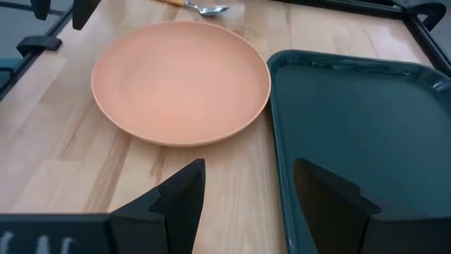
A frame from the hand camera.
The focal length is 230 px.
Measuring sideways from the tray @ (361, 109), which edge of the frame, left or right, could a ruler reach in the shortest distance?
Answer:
right
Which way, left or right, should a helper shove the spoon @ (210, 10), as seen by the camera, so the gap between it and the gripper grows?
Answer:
left
